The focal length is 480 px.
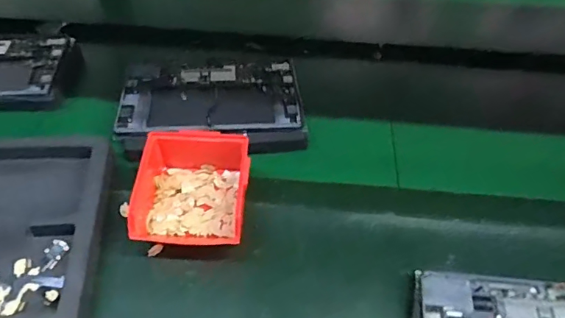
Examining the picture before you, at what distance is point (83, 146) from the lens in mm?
606

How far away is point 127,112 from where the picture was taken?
2.199 feet

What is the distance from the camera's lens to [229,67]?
29.90 inches

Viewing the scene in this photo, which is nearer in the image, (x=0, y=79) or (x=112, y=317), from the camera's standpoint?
(x=112, y=317)

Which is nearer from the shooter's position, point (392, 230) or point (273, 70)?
point (392, 230)

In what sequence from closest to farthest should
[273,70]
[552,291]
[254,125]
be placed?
1. [552,291]
2. [254,125]
3. [273,70]

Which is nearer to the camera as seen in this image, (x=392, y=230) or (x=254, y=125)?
(x=392, y=230)

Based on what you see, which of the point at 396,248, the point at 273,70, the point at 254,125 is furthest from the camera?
the point at 273,70

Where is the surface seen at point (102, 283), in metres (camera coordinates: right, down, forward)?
(-0.191, 0.132, 0.509)

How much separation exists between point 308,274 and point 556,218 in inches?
12.48

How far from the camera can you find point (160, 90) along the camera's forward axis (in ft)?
2.33

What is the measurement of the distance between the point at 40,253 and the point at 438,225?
454 millimetres

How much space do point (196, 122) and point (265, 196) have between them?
15.0cm

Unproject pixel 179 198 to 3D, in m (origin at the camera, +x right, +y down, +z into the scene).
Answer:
(-0.126, 0.048, 0.585)

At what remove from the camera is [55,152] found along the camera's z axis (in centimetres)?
60.4

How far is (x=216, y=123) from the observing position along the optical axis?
0.67 metres

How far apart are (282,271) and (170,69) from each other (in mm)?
392

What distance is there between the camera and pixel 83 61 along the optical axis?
2.582 feet

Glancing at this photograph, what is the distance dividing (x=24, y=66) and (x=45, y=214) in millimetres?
311

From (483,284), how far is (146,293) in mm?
351

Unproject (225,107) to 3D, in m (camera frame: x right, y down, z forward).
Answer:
(-0.082, -0.075, 0.692)

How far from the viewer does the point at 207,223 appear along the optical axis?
0.57m

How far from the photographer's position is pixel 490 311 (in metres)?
0.47
